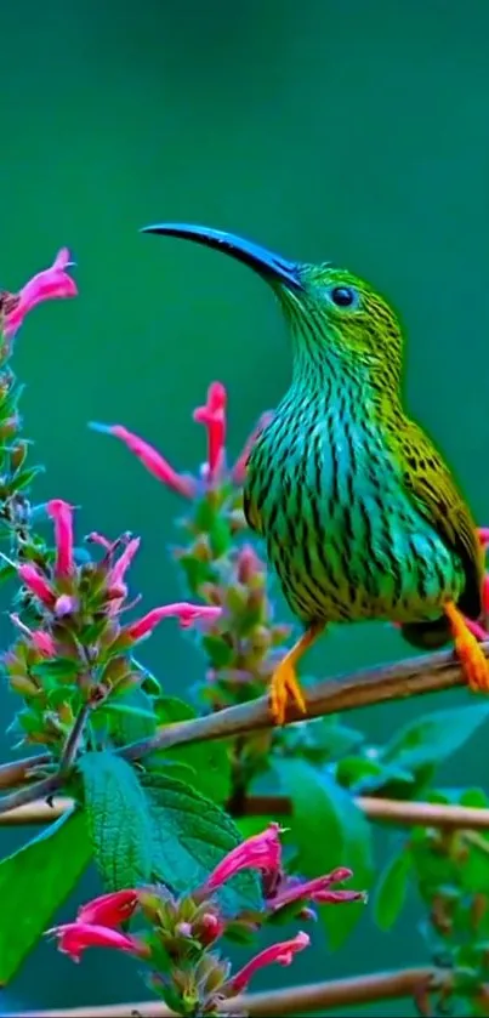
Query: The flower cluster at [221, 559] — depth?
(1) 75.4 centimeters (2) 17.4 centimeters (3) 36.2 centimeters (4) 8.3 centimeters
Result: 1
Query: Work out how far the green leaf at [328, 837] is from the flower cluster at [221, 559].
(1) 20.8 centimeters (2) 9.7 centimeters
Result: 2
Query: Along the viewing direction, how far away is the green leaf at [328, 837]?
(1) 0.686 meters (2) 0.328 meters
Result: 1
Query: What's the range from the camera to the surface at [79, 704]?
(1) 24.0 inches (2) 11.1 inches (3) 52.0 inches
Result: 1
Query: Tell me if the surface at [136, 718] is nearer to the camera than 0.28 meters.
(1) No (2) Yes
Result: 1
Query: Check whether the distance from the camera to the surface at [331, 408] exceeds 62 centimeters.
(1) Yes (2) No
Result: 1
